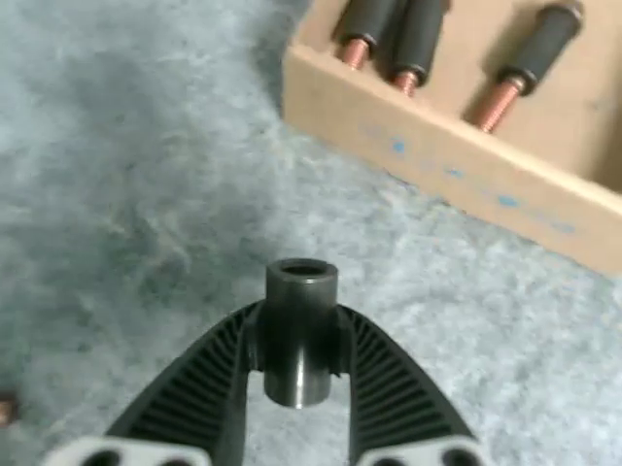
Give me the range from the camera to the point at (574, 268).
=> I'd estimate 17.9 centimetres.
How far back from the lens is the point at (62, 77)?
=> Close to 17.7 centimetres.
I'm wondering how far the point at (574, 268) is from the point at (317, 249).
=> Roughly 10.5 centimetres.
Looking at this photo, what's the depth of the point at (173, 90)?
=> Looks like 18.0 centimetres.
